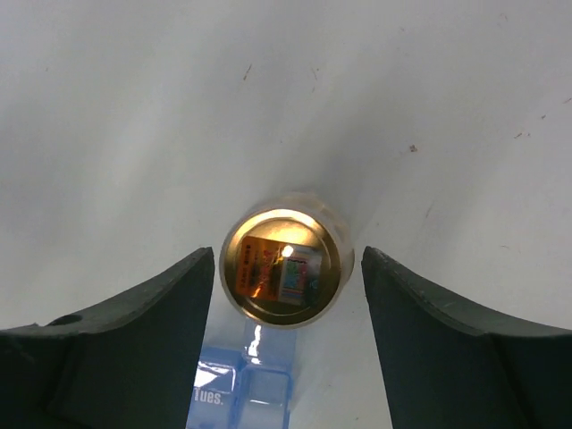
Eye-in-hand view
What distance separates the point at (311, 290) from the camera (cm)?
11.1cm from the camera.

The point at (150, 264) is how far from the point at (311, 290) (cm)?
Roughly 13.7cm.

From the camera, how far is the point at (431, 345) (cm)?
Somewhere near 7.8cm.

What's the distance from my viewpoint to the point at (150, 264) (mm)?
About 213mm from the camera.

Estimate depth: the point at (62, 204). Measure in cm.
It's roughly 21.8cm from the lens.

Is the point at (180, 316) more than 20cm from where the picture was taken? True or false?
False.

